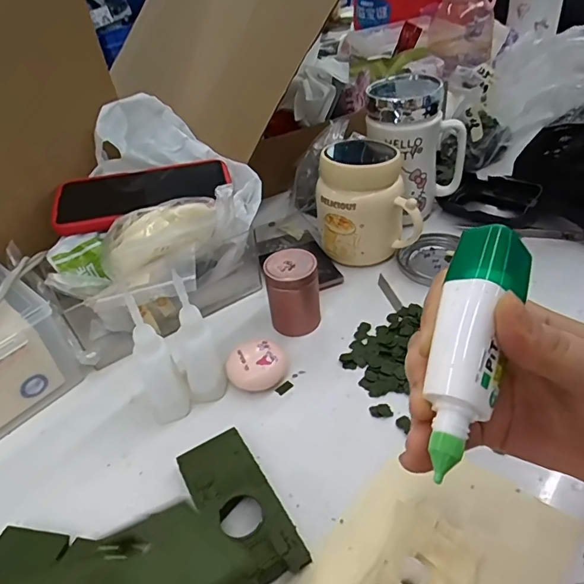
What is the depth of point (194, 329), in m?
0.332
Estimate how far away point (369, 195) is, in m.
0.431
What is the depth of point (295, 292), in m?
0.396
